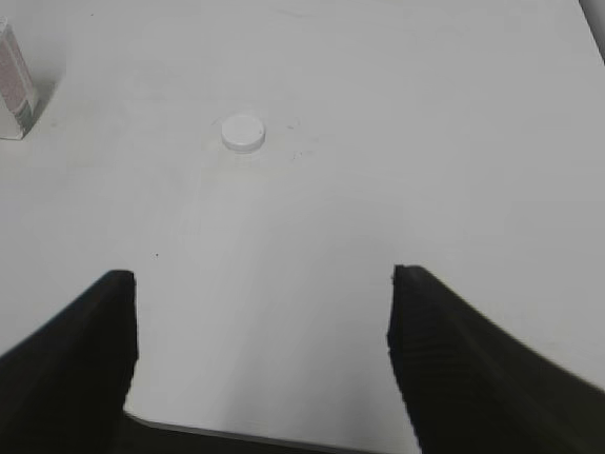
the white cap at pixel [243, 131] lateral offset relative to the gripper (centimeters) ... 1.4 to the left
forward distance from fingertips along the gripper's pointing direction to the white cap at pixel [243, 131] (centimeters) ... 35.1
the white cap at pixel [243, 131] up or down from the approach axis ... down
